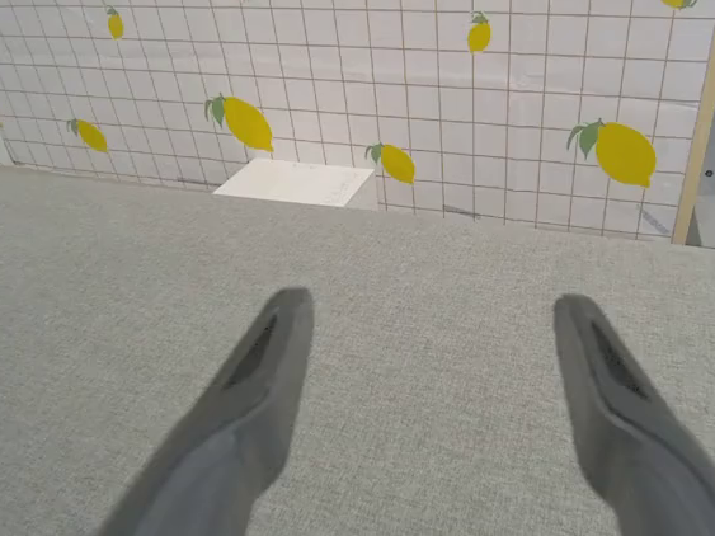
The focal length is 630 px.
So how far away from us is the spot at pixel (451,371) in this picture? 28.7 cm
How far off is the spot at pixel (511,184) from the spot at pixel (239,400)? 88.1 cm
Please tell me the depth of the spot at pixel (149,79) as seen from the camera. 107.0 cm
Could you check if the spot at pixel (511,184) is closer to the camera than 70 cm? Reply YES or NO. NO
